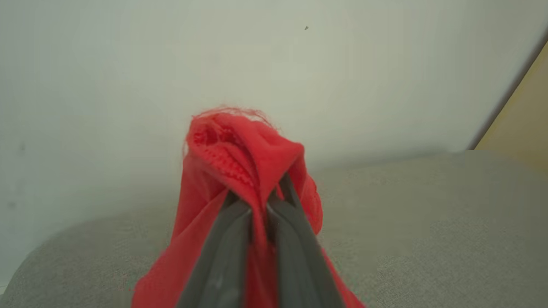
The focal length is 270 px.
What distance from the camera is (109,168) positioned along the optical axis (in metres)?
0.393

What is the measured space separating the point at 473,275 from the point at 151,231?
308mm

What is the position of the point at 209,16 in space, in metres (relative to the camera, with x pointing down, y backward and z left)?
(-0.170, -0.327, 0.080)

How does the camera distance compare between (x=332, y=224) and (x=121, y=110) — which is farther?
(x=121, y=110)

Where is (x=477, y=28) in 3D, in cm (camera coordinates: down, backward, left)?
(-24.0, -49.9, -38.9)

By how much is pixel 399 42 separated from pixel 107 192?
54.3 cm

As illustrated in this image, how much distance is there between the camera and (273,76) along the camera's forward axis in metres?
0.407

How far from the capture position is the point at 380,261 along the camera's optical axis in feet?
0.801

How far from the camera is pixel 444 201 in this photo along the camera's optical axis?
0.348 meters

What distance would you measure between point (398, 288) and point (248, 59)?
0.325m

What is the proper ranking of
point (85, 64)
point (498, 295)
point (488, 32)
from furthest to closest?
point (488, 32) > point (85, 64) > point (498, 295)

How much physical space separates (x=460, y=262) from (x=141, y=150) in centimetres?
42.5

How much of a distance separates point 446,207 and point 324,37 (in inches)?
11.43

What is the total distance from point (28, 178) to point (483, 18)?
31.63 inches

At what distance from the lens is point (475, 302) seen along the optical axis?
0.226 m

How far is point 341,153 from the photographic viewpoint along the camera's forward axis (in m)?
0.572

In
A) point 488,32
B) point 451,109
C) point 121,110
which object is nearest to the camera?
point 121,110

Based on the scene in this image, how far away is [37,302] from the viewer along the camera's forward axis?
19.7 cm

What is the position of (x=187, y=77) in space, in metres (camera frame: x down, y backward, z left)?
(-0.103, -0.360, 0.117)

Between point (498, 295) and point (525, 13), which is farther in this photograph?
point (525, 13)

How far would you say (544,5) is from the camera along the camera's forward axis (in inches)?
21.06

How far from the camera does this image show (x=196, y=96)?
381 mm

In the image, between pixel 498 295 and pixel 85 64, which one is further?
pixel 85 64
